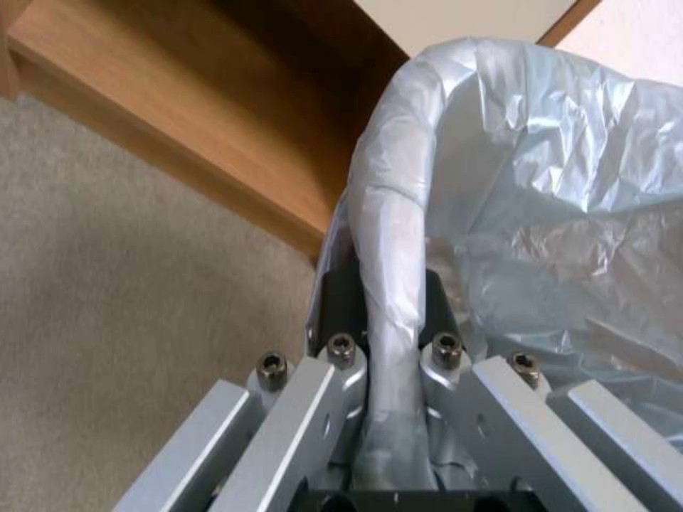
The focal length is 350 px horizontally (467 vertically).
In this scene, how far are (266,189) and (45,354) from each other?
0.800 ft

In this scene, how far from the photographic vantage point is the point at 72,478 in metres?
0.29

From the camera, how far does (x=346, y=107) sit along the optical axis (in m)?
0.57

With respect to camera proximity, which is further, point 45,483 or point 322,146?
point 322,146

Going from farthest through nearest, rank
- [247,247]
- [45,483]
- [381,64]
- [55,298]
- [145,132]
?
[381,64], [247,247], [145,132], [55,298], [45,483]

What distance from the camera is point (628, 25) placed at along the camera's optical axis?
1.928 feet

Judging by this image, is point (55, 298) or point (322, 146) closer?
point (55, 298)

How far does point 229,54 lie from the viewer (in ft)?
1.50

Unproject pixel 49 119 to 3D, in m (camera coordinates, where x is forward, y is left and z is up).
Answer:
(0.366, 0.310, 0.110)

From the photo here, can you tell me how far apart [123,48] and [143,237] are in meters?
0.15

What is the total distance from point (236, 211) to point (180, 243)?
0.262ft

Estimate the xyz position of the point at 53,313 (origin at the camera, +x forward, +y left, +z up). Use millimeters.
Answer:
(319, 266, -39)

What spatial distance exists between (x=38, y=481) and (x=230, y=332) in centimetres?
18.8

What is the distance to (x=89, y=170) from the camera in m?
0.37

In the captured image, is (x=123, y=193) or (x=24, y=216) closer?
(x=24, y=216)

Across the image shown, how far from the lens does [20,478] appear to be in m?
0.27

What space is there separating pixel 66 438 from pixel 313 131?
15.14 inches

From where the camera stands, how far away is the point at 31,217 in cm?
33.1

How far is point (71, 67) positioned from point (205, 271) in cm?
19.7

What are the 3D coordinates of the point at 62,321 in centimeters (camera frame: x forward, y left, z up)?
(32.1, 25.9, -4.5)

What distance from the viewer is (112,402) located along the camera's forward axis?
325 mm

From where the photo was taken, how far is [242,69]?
0.46 m

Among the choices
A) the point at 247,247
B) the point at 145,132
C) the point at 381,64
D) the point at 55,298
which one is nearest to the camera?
the point at 55,298
